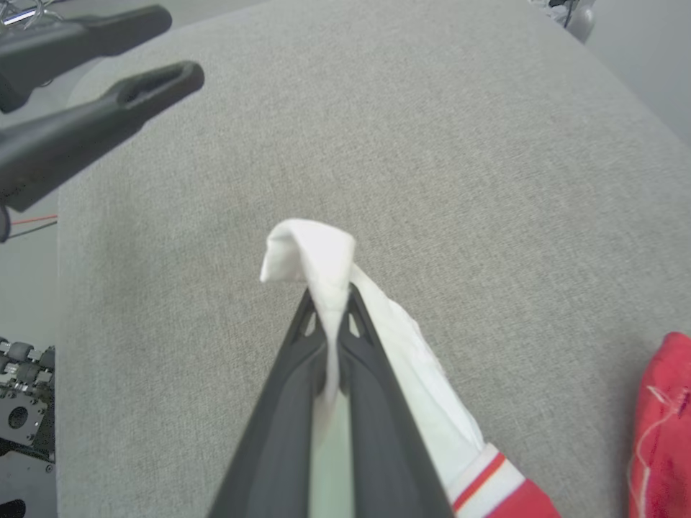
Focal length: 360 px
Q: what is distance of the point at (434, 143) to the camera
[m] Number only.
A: 0.261
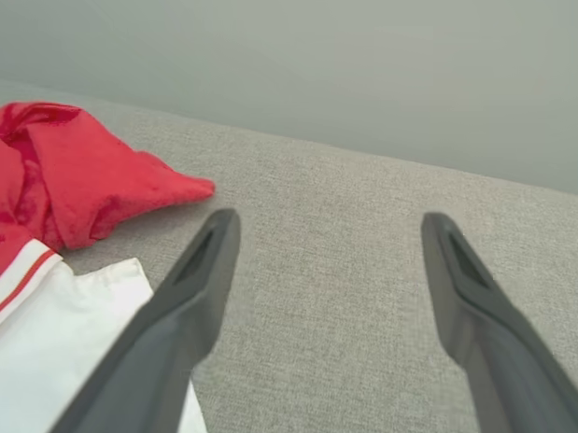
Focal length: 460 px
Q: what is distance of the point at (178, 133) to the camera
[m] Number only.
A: 0.406
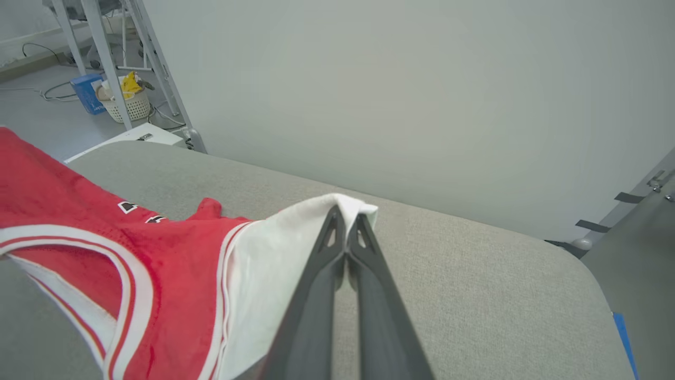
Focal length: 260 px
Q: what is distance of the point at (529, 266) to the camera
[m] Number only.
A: 0.394
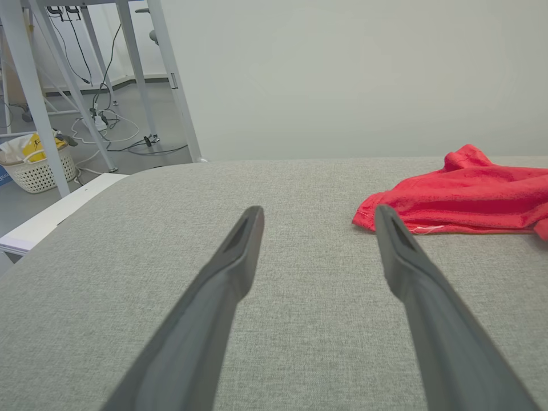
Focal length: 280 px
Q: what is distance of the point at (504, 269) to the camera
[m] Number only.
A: 0.212
